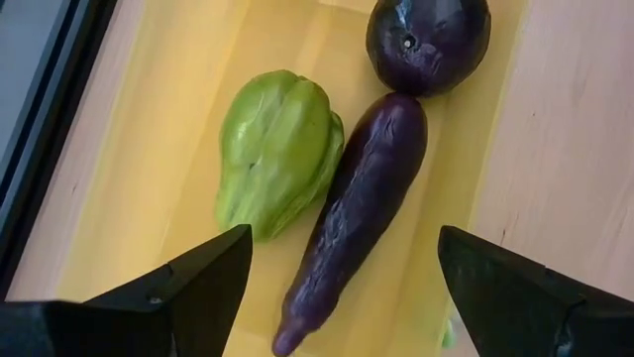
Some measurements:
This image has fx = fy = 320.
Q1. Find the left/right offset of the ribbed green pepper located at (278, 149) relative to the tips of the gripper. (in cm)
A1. left: 3.1cm

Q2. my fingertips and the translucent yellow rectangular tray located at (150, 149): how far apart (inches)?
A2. around 7.3in

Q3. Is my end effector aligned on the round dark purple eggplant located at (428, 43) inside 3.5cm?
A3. no

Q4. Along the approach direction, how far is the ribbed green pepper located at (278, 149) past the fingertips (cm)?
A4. around 6.4cm

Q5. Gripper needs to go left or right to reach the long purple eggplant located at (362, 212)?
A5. right

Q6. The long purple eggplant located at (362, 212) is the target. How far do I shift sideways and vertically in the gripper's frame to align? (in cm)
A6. right: 1.3cm; down: 2.3cm

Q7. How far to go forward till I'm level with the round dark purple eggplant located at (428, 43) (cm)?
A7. around 8.3cm

